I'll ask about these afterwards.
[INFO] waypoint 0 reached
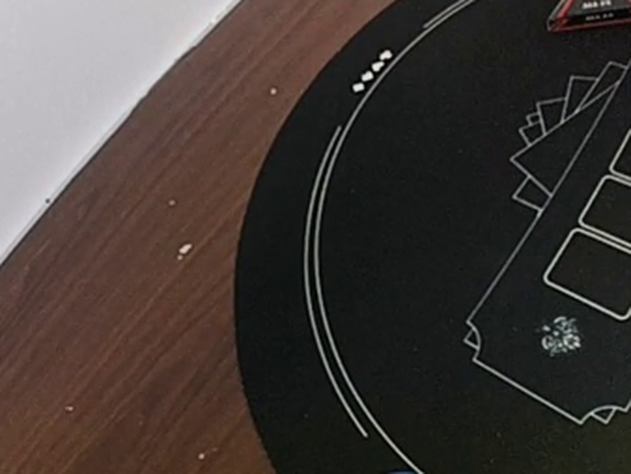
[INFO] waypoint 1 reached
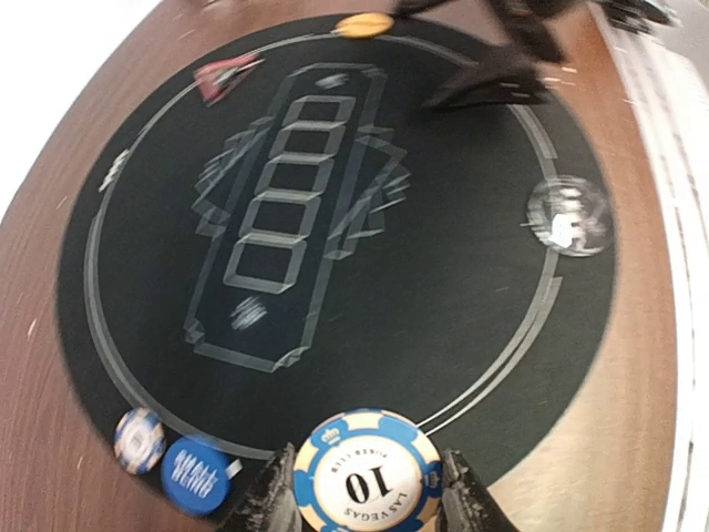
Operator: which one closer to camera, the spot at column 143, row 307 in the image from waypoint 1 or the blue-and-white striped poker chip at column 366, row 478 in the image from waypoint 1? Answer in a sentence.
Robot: Comparing the spot at column 143, row 307 in the image from waypoint 1 with the blue-and-white striped poker chip at column 366, row 478 in the image from waypoint 1, the nearer to the camera is the blue-and-white striped poker chip at column 366, row 478 in the image from waypoint 1.
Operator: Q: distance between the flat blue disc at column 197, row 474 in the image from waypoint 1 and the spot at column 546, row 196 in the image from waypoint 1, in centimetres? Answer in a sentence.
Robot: A straight line from the flat blue disc at column 197, row 474 in the image from waypoint 1 to the spot at column 546, row 196 in the image from waypoint 1 would be 29.6 centimeters long.
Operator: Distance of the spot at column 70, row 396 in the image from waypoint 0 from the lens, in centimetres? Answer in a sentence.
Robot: The camera is separated from the spot at column 70, row 396 in the image from waypoint 0 by 37.1 centimeters.
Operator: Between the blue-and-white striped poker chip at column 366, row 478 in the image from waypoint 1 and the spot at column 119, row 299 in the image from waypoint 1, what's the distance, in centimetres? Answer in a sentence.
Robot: The spot at column 119, row 299 in the image from waypoint 1 lies at a distance from the blue-and-white striped poker chip at column 366, row 478 in the image from waypoint 1 of about 25.3 centimeters.
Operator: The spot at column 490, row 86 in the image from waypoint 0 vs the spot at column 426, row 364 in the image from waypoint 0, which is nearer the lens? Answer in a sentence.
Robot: Comparing the spot at column 490, row 86 in the image from waypoint 0 with the spot at column 426, row 364 in the image from waypoint 0, the nearer to the camera is the spot at column 426, row 364 in the image from waypoint 0.
